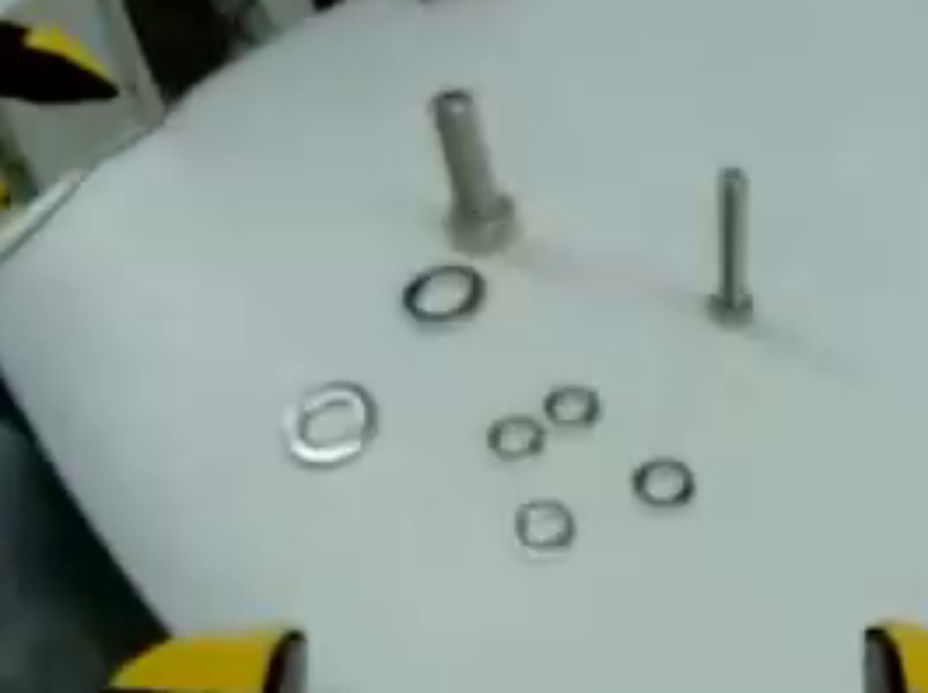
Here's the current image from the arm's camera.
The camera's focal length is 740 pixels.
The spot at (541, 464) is 0.000 metres above the tabletop.
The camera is 0.194 metres above the tabletop.
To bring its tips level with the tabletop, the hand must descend 0.063 metres.
